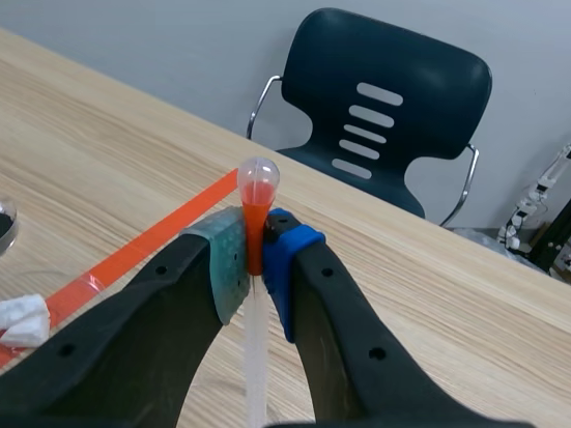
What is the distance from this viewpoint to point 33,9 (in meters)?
0.866

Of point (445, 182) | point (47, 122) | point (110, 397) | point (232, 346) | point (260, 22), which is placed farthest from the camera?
point (445, 182)

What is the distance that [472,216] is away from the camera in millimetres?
1597

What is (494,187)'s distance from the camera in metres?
1.498

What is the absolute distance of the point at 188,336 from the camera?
92 mm

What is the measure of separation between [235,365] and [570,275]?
1781 millimetres

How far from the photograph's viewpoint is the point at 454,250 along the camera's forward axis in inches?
15.66

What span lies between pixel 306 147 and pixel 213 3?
40.2cm

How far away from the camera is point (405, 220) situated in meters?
0.420

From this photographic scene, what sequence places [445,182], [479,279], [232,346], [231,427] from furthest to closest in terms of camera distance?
[445,182] > [479,279] > [232,346] > [231,427]

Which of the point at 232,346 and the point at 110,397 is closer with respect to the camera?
the point at 110,397

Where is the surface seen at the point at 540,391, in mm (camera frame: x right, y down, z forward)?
(184, 128, 285)

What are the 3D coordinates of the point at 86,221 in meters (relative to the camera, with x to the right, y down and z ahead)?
(-0.154, 0.006, 0.316)

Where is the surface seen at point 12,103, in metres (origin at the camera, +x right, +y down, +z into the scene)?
(-0.285, -0.116, 0.425)

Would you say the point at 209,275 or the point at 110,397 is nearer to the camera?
the point at 110,397

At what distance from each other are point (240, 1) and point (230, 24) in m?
0.056

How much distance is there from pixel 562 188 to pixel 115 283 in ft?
5.450

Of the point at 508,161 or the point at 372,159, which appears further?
the point at 508,161

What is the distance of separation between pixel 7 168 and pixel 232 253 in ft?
1.055

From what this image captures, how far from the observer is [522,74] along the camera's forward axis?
3.871ft

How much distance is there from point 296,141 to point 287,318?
104.0cm

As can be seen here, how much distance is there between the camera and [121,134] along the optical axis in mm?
424

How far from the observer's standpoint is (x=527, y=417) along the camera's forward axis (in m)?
0.265
